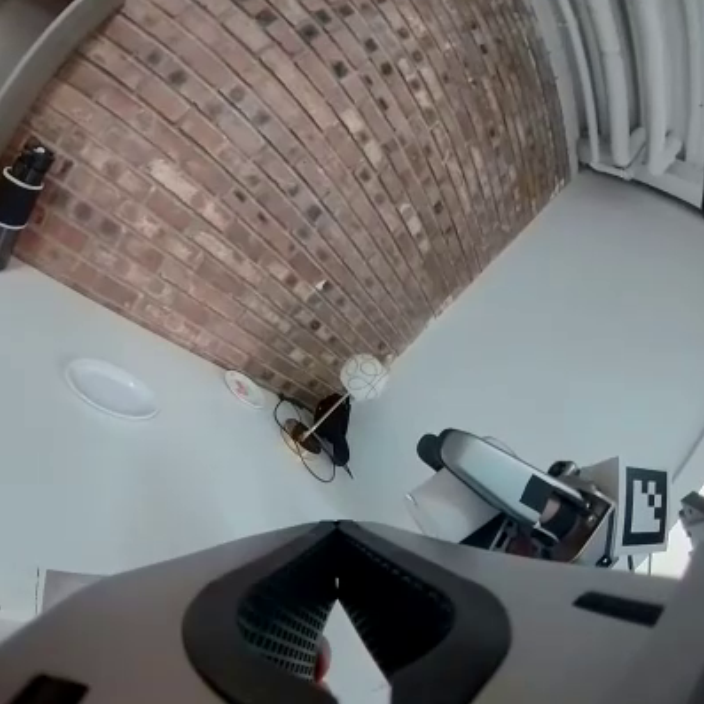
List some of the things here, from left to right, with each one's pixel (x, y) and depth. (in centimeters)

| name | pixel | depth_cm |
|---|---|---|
| small white dish | [103, 385] | 39.0 |
| small white dish | [242, 387] | 80.7 |
| white table lamp | [362, 376] | 68.3 |

